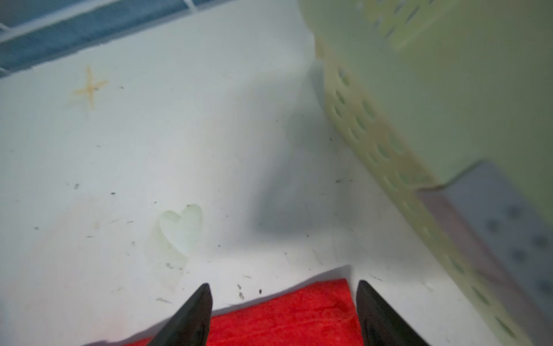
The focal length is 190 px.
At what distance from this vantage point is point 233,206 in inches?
5.26

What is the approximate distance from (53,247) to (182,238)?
11.1cm

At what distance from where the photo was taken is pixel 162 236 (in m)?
0.14

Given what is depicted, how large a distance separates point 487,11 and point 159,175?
239 mm

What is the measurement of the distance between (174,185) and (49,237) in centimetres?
11.2

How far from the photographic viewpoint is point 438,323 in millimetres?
109

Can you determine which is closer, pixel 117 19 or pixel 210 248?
pixel 210 248

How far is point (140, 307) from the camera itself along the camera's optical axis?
13.6 centimetres

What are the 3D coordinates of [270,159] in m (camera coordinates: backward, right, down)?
(-0.133, -0.006, -0.012)

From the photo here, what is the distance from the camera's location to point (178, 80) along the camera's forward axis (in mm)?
151

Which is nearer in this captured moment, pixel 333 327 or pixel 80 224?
pixel 333 327

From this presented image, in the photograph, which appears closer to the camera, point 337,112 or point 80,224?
point 337,112

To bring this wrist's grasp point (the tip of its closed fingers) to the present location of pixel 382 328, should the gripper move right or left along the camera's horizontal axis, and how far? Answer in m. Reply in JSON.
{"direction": "right", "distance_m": 0.037}

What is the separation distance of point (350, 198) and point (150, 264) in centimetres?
14.5

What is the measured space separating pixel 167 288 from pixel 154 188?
6.6 centimetres

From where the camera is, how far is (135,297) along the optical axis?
137 mm

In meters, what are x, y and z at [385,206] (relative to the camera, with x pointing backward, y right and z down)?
(-0.120, 0.066, 0.016)

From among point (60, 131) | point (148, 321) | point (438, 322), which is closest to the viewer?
point (438, 322)

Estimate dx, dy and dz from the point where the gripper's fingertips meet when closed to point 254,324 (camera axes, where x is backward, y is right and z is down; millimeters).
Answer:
(-27, -16, 36)

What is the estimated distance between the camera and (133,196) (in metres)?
0.15

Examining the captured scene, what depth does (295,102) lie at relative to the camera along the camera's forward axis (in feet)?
0.44

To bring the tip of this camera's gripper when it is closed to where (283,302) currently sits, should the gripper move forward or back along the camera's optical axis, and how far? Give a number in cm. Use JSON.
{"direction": "forward", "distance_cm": 2.6}

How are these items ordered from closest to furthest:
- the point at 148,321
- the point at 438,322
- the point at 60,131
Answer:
the point at 438,322, the point at 148,321, the point at 60,131

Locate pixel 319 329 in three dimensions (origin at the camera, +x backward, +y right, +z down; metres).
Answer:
(-0.117, 0.025, 0.086)

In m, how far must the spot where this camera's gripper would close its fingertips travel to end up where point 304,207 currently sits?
0.05

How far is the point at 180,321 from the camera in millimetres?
70

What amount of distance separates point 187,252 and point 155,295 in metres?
0.04
